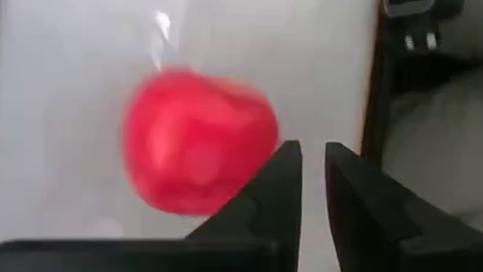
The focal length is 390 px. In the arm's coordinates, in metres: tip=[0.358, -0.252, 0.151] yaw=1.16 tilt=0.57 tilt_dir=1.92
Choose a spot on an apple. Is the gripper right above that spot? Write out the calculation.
Apple: pixel (201, 123)
Where the gripper would land: (235, 137)
Gap right in the image ~ -0.015 m
Gap up in the image ~ 0.007 m
Image right, in the arm's axes = (cos(yaw), sin(yaw)) = (cos(1.16), sin(1.16)) = (0.399, 0.917)
Image up, in the arm's axes = (-sin(yaw), cos(yaw)) = (-0.917, 0.399)
Move = gap right * image right + gap up * image up = -0.015 * (0.399, 0.917) + 0.007 * (-0.917, 0.399) = (-0.012, -0.011) m
Goal = tip + move = (0.358, -0.252) + (-0.012, -0.011) = (0.346, -0.263) m
Distance to move = sqrt((-0.012)**2 + (-0.011)**2) = 0.016 m
Lined up (within 0.02 m)? 0.016 < 0.02, so yes
